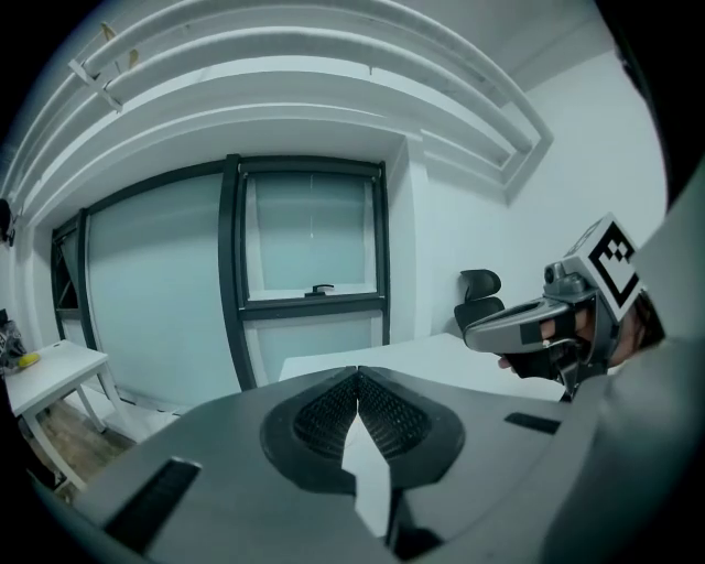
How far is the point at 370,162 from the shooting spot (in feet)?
3.039

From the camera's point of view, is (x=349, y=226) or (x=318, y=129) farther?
(x=349, y=226)

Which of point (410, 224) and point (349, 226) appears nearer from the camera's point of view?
point (410, 224)

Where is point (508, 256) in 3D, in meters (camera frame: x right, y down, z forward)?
(1.238, -0.211, 1.046)

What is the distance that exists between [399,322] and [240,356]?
93.1cm

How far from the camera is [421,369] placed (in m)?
0.512

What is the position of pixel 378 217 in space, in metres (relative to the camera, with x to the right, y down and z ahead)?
(0.148, -0.397, 0.971)

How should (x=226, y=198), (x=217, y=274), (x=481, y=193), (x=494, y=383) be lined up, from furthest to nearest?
(x=481, y=193), (x=217, y=274), (x=226, y=198), (x=494, y=383)

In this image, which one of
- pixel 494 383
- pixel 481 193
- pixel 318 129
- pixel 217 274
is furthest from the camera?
pixel 481 193

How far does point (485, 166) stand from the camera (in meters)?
0.916

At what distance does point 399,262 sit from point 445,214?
0.386m

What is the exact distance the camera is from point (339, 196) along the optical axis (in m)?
0.949

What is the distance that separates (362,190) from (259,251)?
735mm

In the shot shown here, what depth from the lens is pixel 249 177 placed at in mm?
765

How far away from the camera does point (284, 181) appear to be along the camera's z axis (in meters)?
0.853

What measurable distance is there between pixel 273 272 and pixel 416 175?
919 millimetres

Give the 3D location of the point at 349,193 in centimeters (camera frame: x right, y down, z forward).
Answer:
(-2.8, -55.6, 96.2)

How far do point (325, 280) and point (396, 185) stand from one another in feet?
2.229

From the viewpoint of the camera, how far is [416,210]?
715mm

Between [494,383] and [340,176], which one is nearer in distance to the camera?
[494,383]

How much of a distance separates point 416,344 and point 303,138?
1158mm

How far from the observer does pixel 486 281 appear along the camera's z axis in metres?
0.817

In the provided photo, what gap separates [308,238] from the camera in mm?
931
